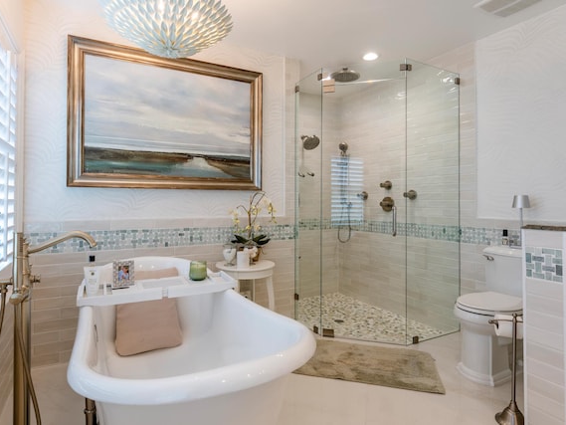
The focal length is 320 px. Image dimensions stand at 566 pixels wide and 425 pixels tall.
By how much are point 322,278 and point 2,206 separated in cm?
269

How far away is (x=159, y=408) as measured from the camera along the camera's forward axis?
953 mm

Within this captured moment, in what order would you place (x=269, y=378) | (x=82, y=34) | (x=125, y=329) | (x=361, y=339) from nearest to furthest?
(x=269, y=378)
(x=125, y=329)
(x=82, y=34)
(x=361, y=339)

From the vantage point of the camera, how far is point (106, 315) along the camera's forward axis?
1958 mm

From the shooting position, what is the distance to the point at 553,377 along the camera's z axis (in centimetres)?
159

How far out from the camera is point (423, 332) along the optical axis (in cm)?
297

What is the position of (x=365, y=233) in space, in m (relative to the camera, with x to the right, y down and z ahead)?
(0.91, 0.23, 3.60)

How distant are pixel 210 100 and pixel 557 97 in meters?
2.65

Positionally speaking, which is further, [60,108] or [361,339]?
[361,339]

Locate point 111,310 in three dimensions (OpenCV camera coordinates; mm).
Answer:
(-1087, 619, 2001)

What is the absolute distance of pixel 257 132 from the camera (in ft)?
9.70

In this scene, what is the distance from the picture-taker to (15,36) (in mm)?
1898

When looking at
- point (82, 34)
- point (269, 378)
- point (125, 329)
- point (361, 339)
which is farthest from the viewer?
point (361, 339)

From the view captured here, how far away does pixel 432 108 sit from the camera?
3095 mm

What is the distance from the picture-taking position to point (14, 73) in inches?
74.6

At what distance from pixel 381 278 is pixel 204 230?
1948 mm

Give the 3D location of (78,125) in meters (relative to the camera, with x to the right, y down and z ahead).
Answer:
(-1.47, -0.62, 2.25)

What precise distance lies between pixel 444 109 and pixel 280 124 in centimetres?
155

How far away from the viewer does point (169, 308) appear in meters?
2.05

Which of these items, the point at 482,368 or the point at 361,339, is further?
the point at 361,339

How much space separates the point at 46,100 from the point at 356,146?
2.81 m

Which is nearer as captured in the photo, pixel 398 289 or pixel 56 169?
pixel 56 169

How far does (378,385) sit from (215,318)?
116cm
